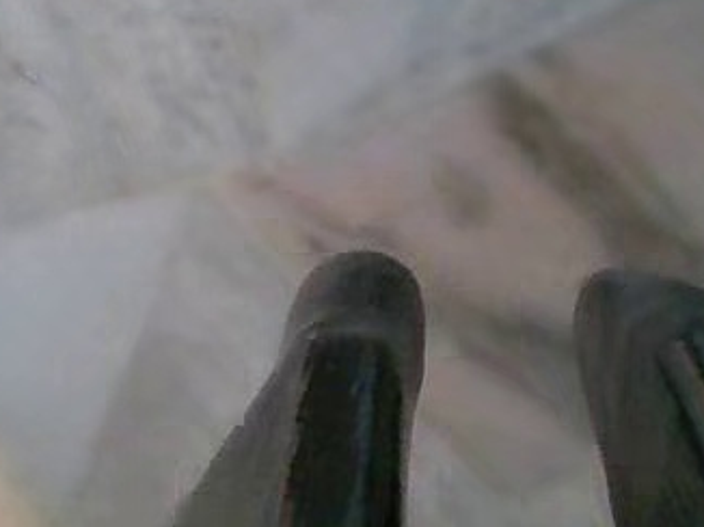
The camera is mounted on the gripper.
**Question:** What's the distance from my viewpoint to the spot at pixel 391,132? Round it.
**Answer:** 66cm.

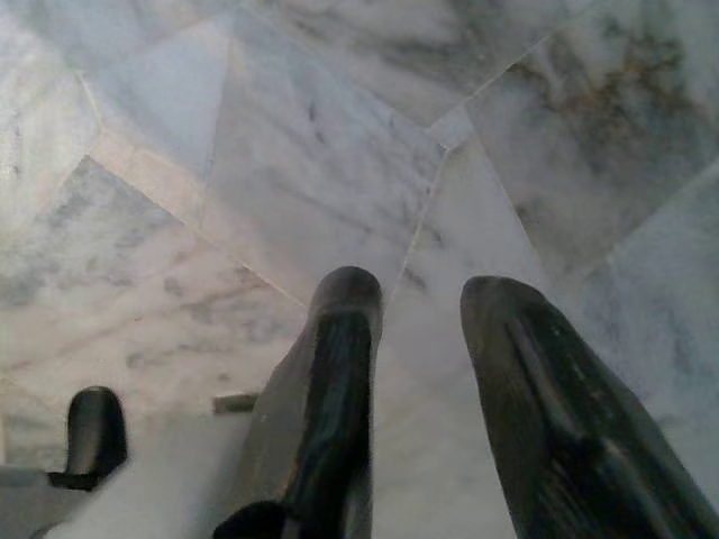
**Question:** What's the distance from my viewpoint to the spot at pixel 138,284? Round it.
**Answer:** 63cm.

